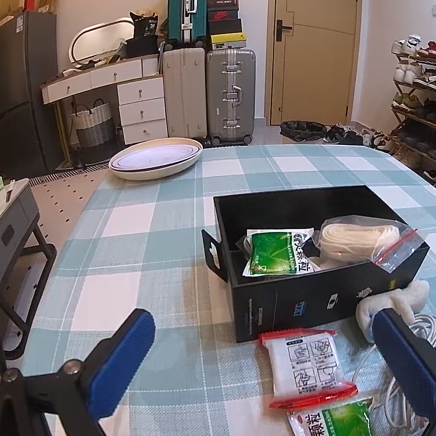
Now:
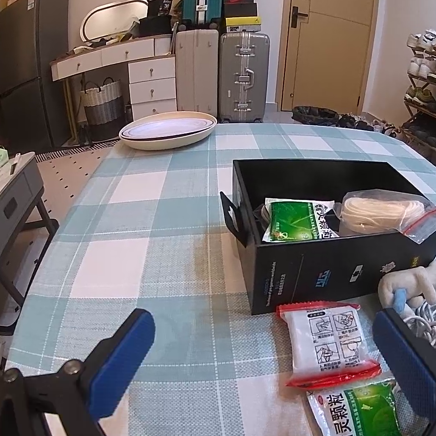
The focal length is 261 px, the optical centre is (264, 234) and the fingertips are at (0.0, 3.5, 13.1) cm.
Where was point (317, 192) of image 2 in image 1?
[297, 220]
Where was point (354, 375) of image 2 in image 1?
[331, 396]
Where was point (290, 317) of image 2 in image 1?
[270, 345]
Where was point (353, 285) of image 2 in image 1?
[331, 311]
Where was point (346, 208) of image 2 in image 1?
[323, 236]
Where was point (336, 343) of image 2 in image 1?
[313, 368]
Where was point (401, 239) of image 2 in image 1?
[374, 268]
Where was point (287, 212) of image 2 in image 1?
[267, 244]
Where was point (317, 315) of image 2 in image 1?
[295, 343]
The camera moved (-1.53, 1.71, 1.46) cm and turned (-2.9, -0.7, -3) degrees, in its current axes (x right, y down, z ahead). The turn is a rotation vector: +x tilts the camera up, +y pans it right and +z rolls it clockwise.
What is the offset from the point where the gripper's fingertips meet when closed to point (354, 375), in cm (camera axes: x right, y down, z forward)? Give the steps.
Match in image 1: (331, 396)
Lens distortion: too large to triangulate
Depth by eye ≈ 14.5 cm
Right of the camera ≈ 5.9 cm
Down from the camera ≈ 9.2 cm
From the fingertips = (right, down, depth) - fingertips = (5.9, 9.2, 14.5) - (0.0, 3.5, 13.1) = (5.9, 5.7, 1.4) cm
Between the fingers? no
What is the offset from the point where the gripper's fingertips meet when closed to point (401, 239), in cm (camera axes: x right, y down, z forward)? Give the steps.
Match in image 1: (374, 268)
Lens distortion: too large to triangulate
Depth by eye ≈ 17.5 cm
Right of the camera ≈ 10.2 cm
Down from the camera ≈ 0.3 cm
From the fingertips = (right, down, depth) - fingertips = (10.2, 0.3, 17.5) - (0.0, 3.5, 13.1) = (10.2, -3.2, 4.4) cm
Between the fingers? no
